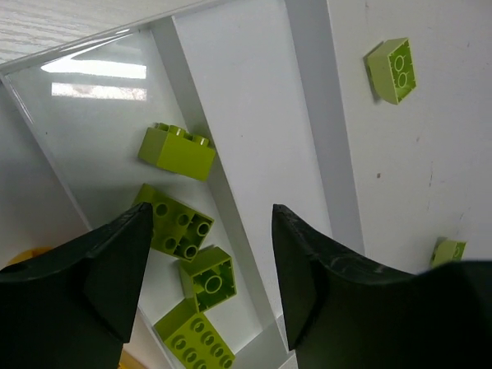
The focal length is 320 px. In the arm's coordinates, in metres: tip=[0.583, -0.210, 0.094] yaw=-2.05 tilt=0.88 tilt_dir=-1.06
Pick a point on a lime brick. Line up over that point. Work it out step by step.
Lime brick: at (182, 152)
Spot straight below the gripper: (157, 184)
Gap right in the picture ≈ 0.002 m
Gap up in the picture ≈ 0.024 m
Picture right, in the arm's axes = (cos(yaw), sin(yaw)) = (cos(-2.05), sin(-2.05)) = (-0.461, -0.887)
Picture up, in the arm's axes = (-sin(yaw), cos(yaw)) = (0.887, -0.461)
Move = gap right × picture right + gap up × picture up = 0.002 × (-0.461, -0.887) + 0.024 × (0.887, -0.461) = (0.020, -0.013) m
Target = tip + move = (0.583, -0.210) + (0.020, -0.013) = (0.603, -0.223) m
Length of the move = √(0.020² + (-0.013)²) = 0.024 m
Lined up to begin with (within 0.02 m)? 0.024 ≥ 0.02, so no
